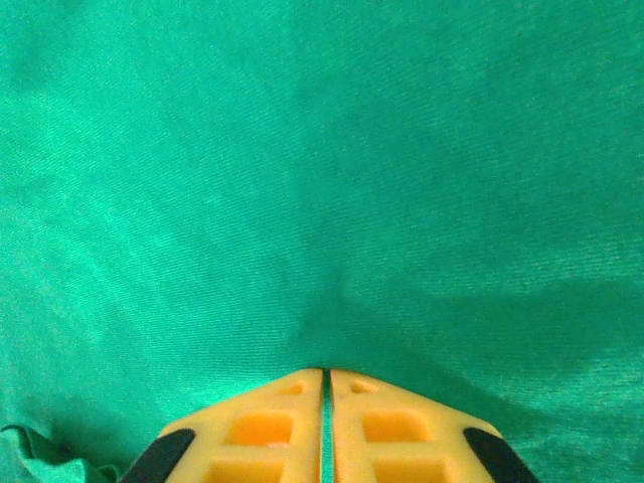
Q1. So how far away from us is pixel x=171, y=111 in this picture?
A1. 0.092 meters

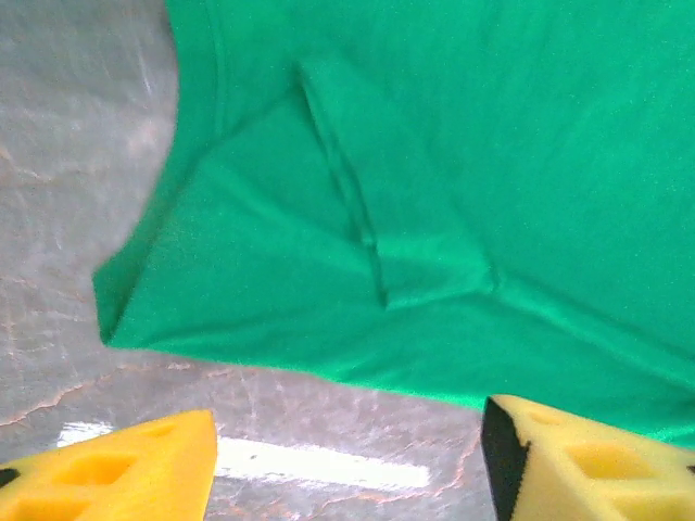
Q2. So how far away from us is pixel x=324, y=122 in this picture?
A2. 0.257 meters

